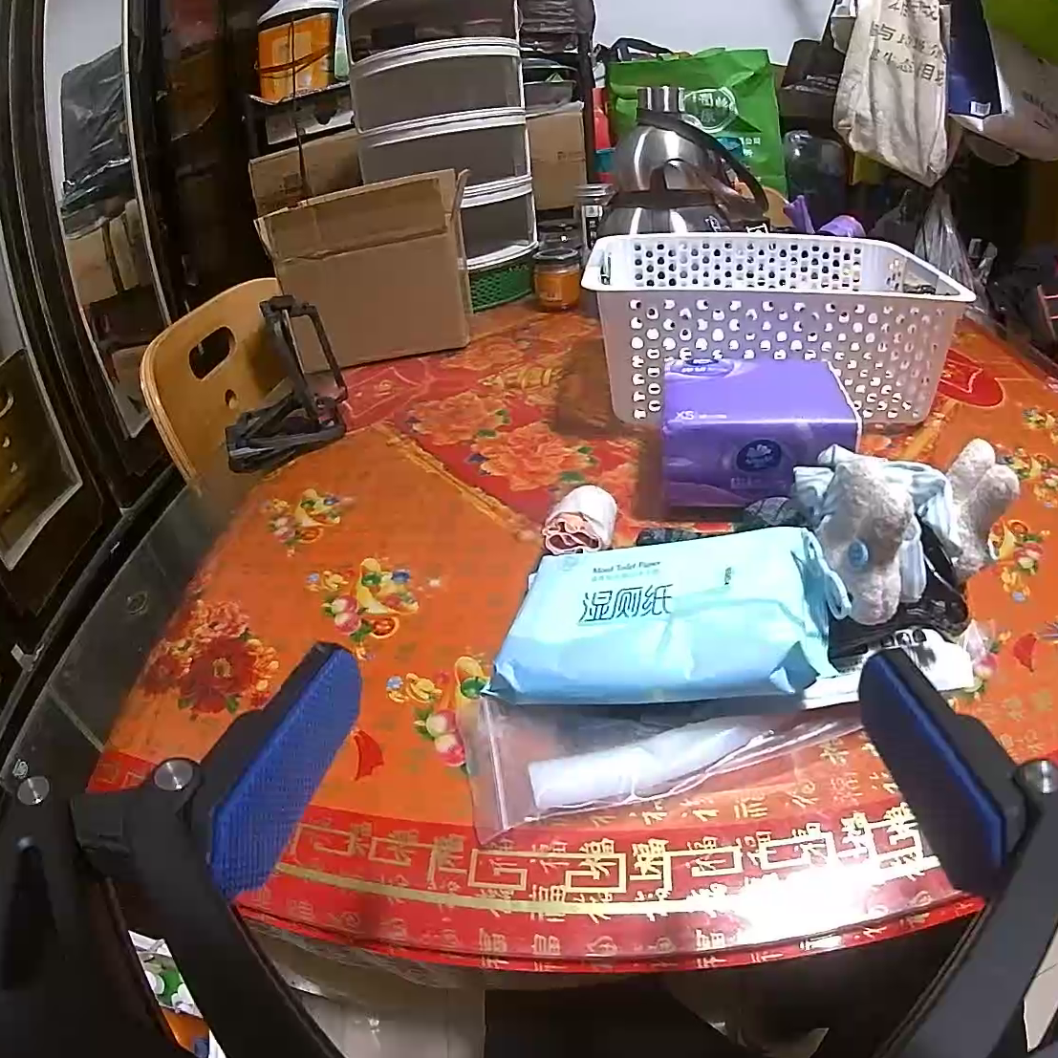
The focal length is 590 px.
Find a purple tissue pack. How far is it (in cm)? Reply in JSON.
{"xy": [756, 435], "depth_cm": 33.4}
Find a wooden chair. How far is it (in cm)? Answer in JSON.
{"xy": [195, 391], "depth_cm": 54.9}
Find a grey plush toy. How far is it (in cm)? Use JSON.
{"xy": [874, 531], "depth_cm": 20.4}
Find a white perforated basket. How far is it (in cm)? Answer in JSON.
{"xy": [769, 321], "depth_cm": 39.0}
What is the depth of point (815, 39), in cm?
124.5
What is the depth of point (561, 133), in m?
1.02
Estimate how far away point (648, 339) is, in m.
0.41
